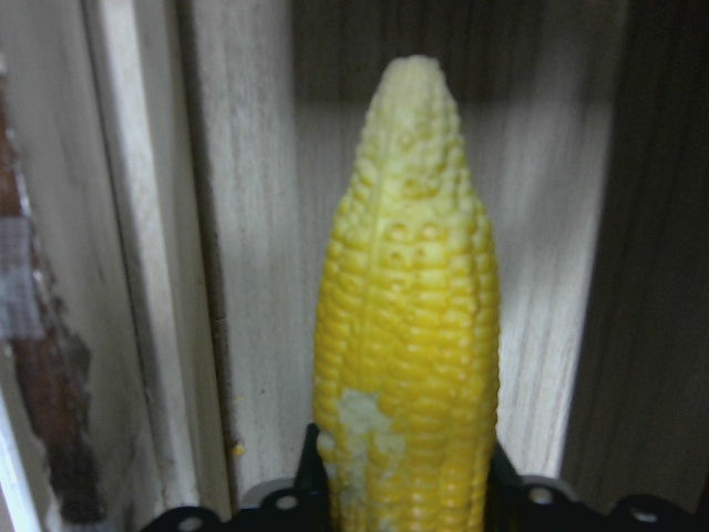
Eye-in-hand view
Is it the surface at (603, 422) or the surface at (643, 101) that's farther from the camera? surface at (603, 422)
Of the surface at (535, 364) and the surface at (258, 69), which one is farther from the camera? surface at (535, 364)
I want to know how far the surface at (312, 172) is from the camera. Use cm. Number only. 15.2
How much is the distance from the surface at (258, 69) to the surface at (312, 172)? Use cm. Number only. 3.2
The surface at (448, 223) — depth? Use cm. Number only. 10.0
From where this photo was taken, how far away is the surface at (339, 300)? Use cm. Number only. 10.9
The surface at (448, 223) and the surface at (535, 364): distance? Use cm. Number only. 10.4
